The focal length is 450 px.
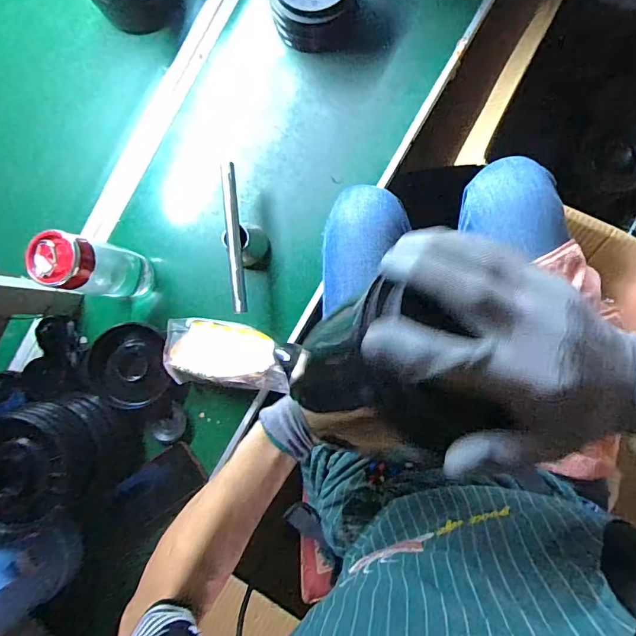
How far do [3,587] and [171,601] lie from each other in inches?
11.05

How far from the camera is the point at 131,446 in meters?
0.65

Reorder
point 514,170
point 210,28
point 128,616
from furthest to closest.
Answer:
point 210,28, point 514,170, point 128,616

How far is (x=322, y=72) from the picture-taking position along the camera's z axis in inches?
26.05

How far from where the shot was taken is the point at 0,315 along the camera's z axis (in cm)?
62.6

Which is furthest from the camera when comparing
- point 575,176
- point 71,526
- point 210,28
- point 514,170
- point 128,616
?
point 575,176

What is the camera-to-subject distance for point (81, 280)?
514 mm

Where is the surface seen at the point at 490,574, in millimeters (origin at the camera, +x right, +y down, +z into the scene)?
(113, 168, 289)

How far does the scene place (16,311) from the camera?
0.66 metres

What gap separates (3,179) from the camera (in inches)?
28.84

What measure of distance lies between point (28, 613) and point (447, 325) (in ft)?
2.18

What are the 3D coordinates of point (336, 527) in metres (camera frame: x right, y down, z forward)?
(0.022, 0.249, 0.530)

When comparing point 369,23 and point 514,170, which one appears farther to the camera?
point 369,23

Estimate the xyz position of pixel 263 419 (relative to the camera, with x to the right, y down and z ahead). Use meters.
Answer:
(-0.051, 0.095, 0.420)

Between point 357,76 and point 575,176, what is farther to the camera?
point 575,176

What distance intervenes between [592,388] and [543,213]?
0.28 m

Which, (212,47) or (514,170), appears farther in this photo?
(212,47)

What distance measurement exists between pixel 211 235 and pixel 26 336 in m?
0.31

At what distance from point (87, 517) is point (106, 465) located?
0.07 meters

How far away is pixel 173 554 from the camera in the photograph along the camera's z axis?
0.39 meters

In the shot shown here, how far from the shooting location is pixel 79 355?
2.134 feet

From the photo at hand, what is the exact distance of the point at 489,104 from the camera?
2.129ft

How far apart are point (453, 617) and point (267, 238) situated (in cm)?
50.1
